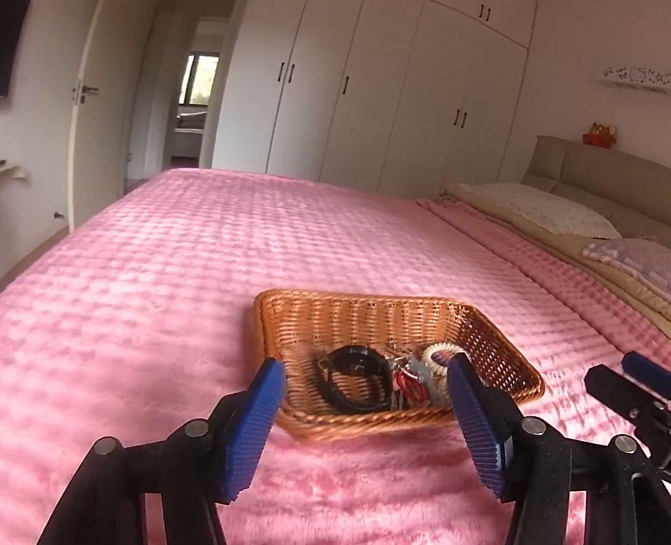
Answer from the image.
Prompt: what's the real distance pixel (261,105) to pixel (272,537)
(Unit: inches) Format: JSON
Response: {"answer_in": 82.7}

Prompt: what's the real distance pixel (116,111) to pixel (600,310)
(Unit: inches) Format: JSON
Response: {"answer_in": 124.8}

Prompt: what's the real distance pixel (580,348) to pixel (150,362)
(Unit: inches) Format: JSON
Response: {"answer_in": 27.1}

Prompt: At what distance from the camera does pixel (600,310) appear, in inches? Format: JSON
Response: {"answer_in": 26.1}

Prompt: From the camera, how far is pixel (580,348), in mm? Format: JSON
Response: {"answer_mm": 499}

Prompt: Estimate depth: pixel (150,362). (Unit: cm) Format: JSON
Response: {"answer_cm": 29.6}

